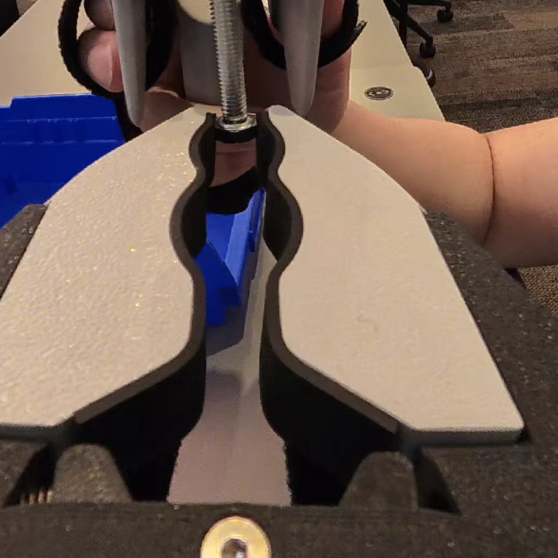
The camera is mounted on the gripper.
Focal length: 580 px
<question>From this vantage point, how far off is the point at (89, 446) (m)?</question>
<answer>0.066 meters.</answer>
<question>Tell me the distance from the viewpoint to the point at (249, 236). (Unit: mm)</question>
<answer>471 millimeters, roughly.</answer>
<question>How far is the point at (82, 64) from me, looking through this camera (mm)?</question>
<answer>Close to 185 millimeters.</answer>
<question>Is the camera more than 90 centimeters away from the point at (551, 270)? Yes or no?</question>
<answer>Yes.</answer>
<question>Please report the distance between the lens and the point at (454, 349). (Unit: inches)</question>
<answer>Roughly 3.1 inches.</answer>
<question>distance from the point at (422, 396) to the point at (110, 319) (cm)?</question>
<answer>The distance is about 4.0 centimeters.</answer>
